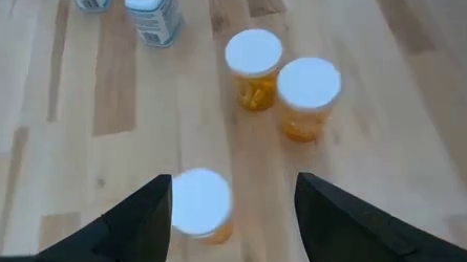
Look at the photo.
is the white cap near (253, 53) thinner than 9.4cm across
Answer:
yes
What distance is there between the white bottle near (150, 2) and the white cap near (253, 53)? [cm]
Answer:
12.3
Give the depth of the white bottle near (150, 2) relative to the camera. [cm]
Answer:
32.8
